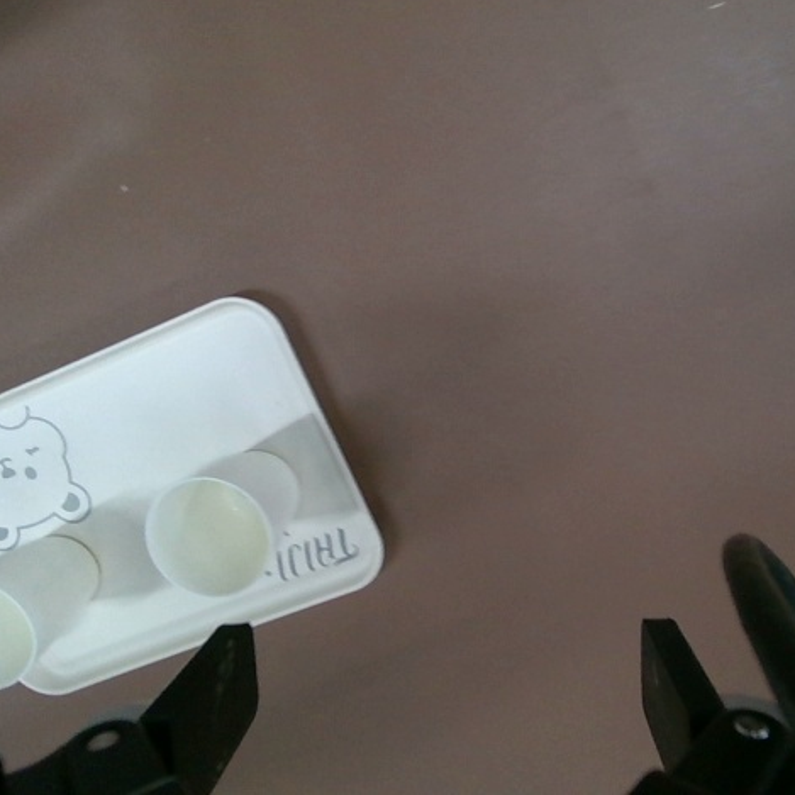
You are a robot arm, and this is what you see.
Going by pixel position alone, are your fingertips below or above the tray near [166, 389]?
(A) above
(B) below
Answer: B
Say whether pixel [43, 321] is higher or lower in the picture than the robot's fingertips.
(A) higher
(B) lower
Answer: A
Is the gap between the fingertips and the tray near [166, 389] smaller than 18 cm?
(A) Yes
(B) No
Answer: B
